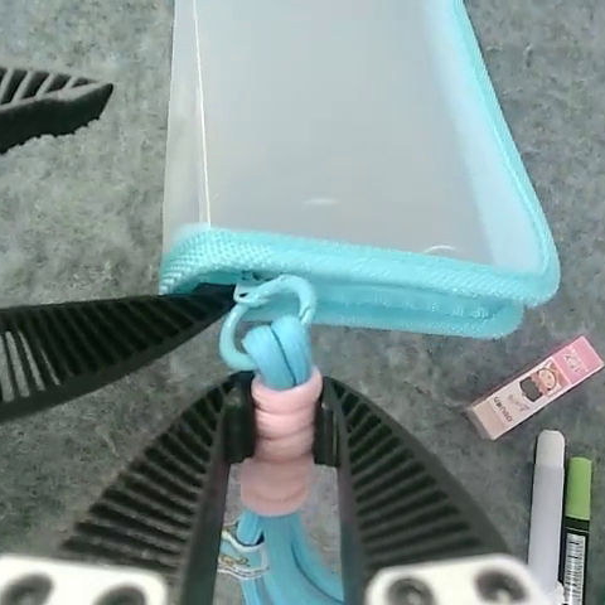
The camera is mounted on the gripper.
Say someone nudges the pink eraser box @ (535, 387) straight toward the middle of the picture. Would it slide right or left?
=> left
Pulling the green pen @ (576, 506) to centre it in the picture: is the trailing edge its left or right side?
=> right
